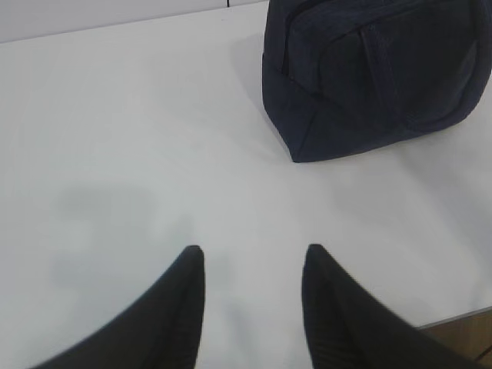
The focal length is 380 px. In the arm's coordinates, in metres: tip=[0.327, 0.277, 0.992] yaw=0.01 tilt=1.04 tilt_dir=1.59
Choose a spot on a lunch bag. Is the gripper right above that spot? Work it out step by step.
Lunch bag: pixel (377, 73)
Where the gripper would land: below the image
Gap right in the image ≈ 0.103 m
Gap up in the image ≈ 0.214 m
Image right, in the arm's axes = (cos(yaw), sin(yaw)) = (cos(0.01), sin(0.01)) = (1.000, 0.010)
Image up, in the arm's axes = (-sin(yaw), cos(yaw)) = (-0.010, 1.000)
Move = gap right · image right + gap up · image up = 0.103 · (1.000, 0.010) + 0.214 · (-0.010, 1.000) = (0.101, 0.215) m
Goal = tip + move = (0.327, 0.277) + (0.101, 0.215) = (0.428, 0.492) m
Distance to move = √(0.101² + 0.215²) = 0.238 m
Lined up (within 0.02 m)? 0.238 ≥ 0.02, so no
